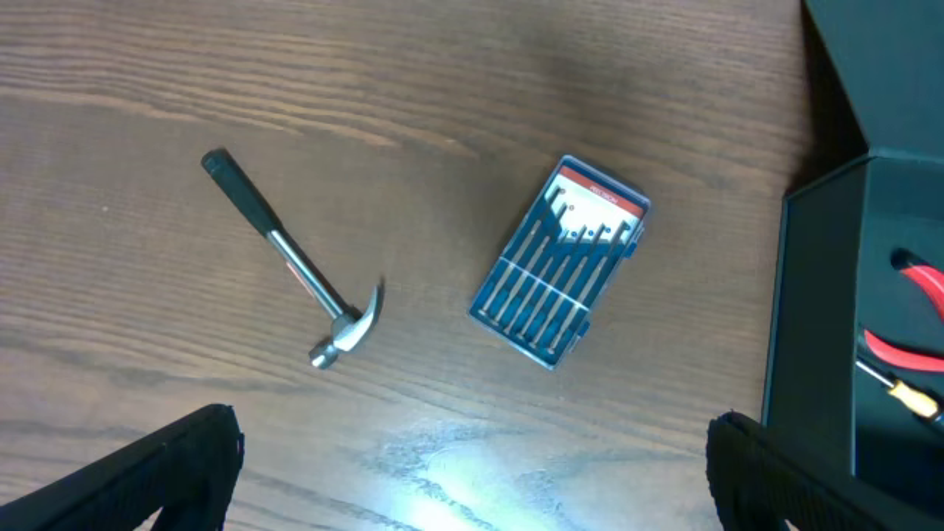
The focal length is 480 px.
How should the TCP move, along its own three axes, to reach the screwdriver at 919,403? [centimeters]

27.0 centimeters right, 13.0 centimeters down and 15.2 centimeters forward

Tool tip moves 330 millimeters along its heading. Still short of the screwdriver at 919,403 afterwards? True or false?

false

